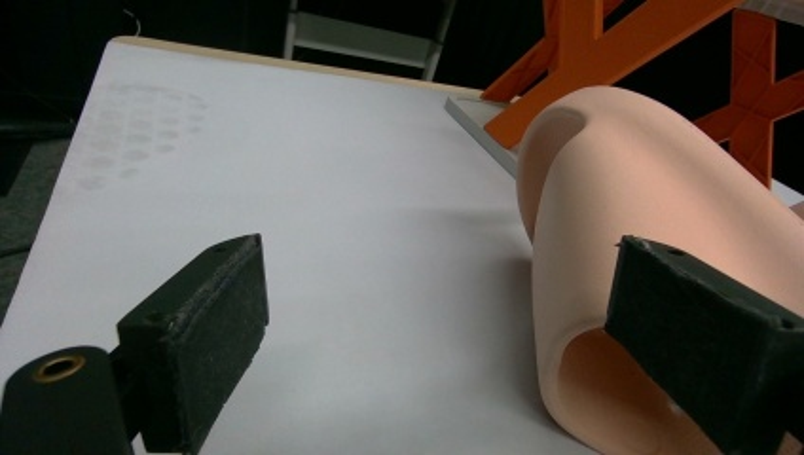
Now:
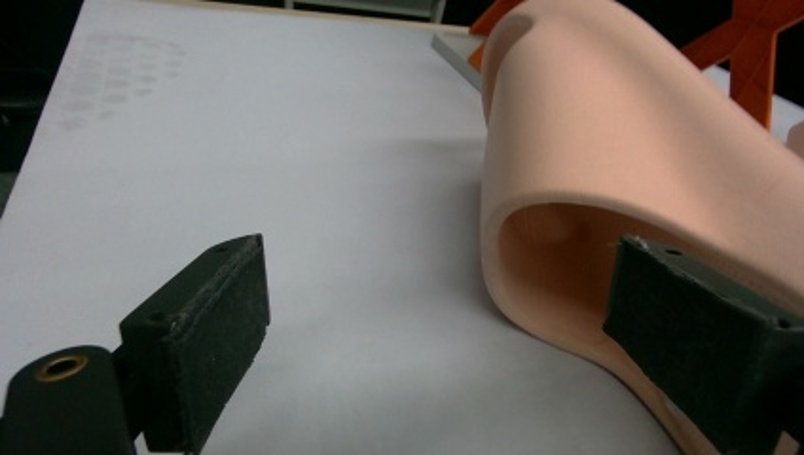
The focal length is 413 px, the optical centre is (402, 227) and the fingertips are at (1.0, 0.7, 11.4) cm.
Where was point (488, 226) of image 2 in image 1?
[553, 337]
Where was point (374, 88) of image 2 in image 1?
[394, 151]
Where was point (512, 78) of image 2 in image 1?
[564, 173]
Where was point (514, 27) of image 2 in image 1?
[563, 120]
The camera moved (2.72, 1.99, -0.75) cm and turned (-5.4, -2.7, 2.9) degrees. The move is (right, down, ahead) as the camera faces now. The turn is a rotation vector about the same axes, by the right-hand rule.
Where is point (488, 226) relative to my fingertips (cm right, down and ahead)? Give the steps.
In image 1: (553, 337)
Lens distortion: small
Corrected for the turn = (553, 337) rotated by (5.4, 2.7, -2.9) degrees = (577, 290)
Shift in x = 577 − 488 = 89 px
Pixels from centre = 577 − 402 = 175 px
Depth = (focal length × move right − pixels from centre × move ahead) / shift = (413 × 2.72 − 175 × (-0.75)) / 89 = (1123.36 − (-131.25)) / 89 = 1254.61 / 89 = 14.1 cm
Right of the camera = (x − centre x) × depth / focal length = (488 − 402) × 14.1 / 413 = 2.9 cm
Down from the camera = (y − centre y) × depth / focal length = (226 − 227) × 14.1 / 413 = 0.0 cm
From the fingertips = (right, down, depth) − fingertips = (2.9, 0.0, 14.1) − (1.0, 0.7, 11.4) = (1.9, -0.7, 2.7) cm
Is that point where the fingertips would close? no
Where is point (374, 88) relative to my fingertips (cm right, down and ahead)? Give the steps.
In image 1: (394, 151)
Lens distortion: small
Corrected for the turn = (394, 151) rotated by (5.4, 2.7, -2.9) degrees = (409, 110)
Shift in x = 409 − 374 = 35 px
Pixels from centre = 409 − 402 = 7 px
Depth = (focal length × move right − pixels from centre × move ahead) / shift = (413 × 2.72 − 7 × (-0.75)) / 35 = (1123.36 − (-5.25)) / 35 = 1128.61 / 35 = 32.2 cm
Right of the camera = (x − centre x) × depth / focal length = (374 − 402) × 32.2 / 413 = -2.2 cm
Down from the camera = (y − centre y) × depth / focal length = (88 − 227) × 32.2 / 413 = -10.8 cm
From the fingertips = (right, down, depth) − fingertips = (-2.2, -10.8, 32.2) − (1.0, 0.7, 11.4) = (-3.2, -11.5, 20.8) cm
Is that point where the fingertips would close? no
